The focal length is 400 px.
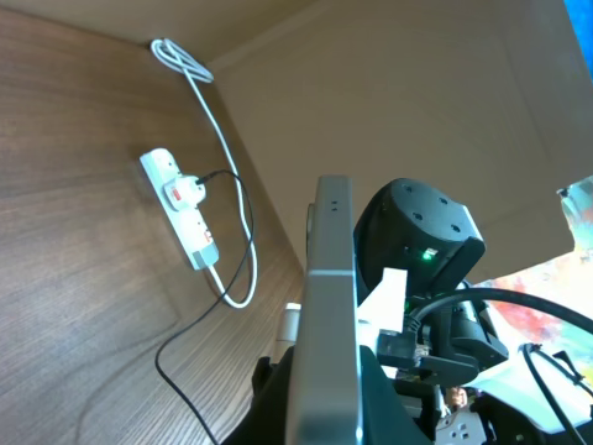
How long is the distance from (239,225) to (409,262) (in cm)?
65.7

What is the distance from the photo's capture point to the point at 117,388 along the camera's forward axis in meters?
0.47

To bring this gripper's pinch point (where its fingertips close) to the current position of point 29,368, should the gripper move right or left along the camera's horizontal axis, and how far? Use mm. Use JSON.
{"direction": "left", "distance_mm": 255}

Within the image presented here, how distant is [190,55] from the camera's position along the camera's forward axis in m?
0.92

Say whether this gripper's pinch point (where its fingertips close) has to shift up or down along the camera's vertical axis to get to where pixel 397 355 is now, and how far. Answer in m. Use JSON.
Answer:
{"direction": "down", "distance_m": 0.021}

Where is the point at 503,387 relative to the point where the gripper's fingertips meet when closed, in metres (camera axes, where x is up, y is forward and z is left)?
(-0.107, 0.230, -0.169)

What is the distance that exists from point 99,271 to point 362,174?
649 millimetres

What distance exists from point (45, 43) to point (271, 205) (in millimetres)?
585

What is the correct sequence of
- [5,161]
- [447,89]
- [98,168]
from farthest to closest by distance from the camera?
[447,89] > [98,168] > [5,161]

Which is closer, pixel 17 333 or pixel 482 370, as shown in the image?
pixel 482 370

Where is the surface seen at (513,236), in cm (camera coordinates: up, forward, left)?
(-3.4, 92.9, -52.9)

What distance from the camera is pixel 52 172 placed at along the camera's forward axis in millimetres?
498

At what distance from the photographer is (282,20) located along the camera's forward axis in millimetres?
943

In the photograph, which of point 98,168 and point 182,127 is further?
point 182,127

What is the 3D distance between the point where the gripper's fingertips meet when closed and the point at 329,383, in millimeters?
33

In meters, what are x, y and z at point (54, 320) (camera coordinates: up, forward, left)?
(-0.101, 0.432, 0.247)

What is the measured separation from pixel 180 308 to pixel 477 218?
2.312ft

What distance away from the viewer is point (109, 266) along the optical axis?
1.702 feet

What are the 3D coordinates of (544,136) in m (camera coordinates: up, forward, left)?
(0.195, 0.854, -0.560)

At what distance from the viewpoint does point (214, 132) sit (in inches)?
35.91

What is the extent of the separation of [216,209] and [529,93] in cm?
72.1

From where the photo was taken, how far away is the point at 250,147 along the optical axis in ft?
3.42

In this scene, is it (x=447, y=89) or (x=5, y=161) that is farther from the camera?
(x=447, y=89)

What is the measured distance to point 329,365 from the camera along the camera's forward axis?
0.07 m

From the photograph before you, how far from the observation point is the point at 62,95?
0.56m

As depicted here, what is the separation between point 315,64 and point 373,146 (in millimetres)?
237

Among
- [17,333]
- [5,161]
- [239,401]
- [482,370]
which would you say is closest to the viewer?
[482,370]
